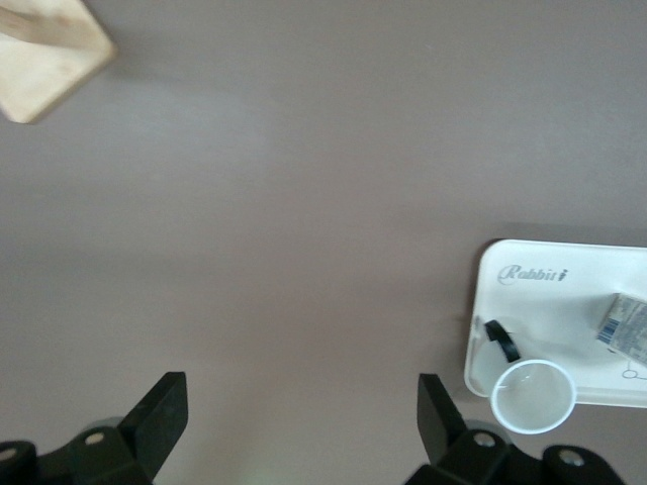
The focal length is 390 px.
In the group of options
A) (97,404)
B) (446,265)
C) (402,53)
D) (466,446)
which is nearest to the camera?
(466,446)

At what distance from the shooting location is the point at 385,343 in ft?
1.749

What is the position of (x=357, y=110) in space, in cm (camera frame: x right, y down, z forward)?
(3.7, -16.5, 47.4)

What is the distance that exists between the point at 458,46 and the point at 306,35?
178 millimetres

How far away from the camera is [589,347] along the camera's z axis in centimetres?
52.3

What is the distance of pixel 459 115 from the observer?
471 mm

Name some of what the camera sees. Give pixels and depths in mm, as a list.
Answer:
- cup (533, 395): 501 mm

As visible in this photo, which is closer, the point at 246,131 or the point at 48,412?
the point at 246,131

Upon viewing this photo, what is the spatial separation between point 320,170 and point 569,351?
41.2 cm

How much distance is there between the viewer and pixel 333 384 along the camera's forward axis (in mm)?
548

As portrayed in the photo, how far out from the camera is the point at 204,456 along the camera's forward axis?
579mm

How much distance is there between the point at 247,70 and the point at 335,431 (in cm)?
50.1

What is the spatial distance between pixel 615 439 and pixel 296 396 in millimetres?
455

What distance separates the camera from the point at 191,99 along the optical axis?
1.567ft

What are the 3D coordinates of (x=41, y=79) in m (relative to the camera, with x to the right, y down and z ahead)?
(-0.345, -0.203, 0.471)

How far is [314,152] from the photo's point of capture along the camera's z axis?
0.485 meters

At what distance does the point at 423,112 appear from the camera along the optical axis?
47.2 centimetres

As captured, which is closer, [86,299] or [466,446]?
[466,446]
